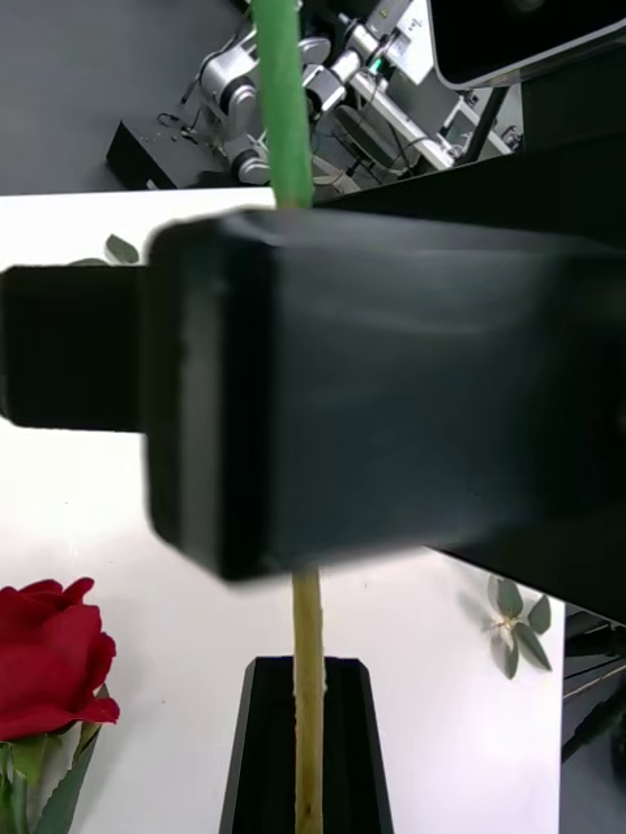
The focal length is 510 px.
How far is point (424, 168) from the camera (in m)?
3.093
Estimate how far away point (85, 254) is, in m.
0.484
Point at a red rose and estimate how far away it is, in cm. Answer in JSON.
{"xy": [52, 656], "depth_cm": 21.2}
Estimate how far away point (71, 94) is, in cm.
223.5
